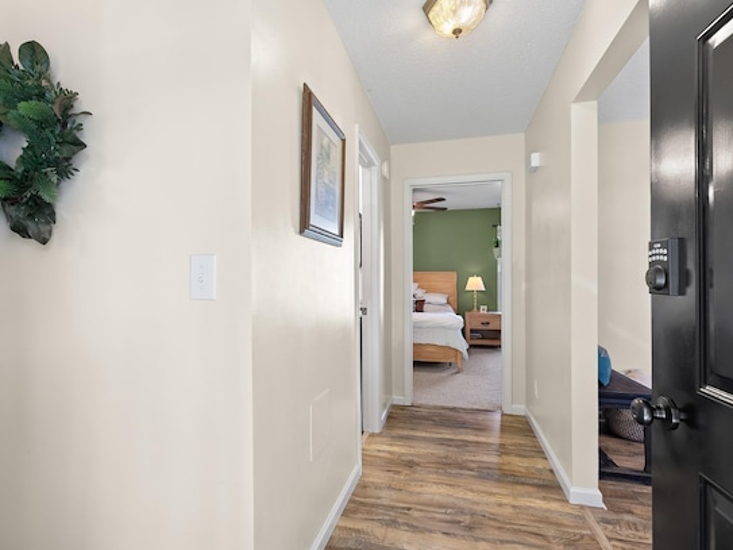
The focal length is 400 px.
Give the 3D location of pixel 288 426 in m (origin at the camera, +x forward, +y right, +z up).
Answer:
(1.38, -0.27, -0.52)

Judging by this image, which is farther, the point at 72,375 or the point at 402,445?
the point at 402,445

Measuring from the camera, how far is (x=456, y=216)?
23.9ft

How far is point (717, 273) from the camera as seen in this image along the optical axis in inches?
28.1

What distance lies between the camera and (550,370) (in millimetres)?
2630

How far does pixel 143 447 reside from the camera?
1.23 metres

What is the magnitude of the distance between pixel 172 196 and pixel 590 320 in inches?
78.9

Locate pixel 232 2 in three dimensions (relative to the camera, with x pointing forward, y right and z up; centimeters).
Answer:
(115, -39, 78)

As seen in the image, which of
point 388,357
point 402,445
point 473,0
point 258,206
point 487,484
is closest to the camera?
point 258,206

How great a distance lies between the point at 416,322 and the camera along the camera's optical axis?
491cm

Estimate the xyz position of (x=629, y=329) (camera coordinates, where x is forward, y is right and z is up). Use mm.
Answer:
(3304, 2069, -428)

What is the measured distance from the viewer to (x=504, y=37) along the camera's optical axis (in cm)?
212

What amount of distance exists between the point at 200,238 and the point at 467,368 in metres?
4.51

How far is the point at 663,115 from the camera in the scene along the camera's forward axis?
34.9 inches

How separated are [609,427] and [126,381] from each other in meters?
2.97

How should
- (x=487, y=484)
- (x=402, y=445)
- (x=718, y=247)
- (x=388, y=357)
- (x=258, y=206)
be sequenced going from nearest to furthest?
(x=718, y=247)
(x=258, y=206)
(x=487, y=484)
(x=402, y=445)
(x=388, y=357)

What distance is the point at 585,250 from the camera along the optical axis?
6.97ft

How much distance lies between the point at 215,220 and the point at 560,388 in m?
2.12

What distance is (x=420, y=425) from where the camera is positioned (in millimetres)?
3206

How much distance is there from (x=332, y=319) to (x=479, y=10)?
1485mm

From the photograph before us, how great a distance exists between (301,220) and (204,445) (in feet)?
2.69

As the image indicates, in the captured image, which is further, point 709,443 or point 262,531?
point 262,531

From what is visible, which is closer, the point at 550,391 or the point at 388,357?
the point at 550,391
